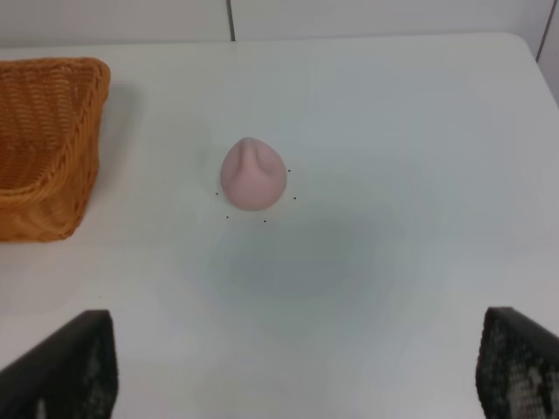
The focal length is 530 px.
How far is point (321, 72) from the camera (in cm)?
64.5
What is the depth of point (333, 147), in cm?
55.3
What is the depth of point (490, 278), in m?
0.444
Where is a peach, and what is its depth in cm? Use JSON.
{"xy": [253, 175], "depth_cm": 48.2}
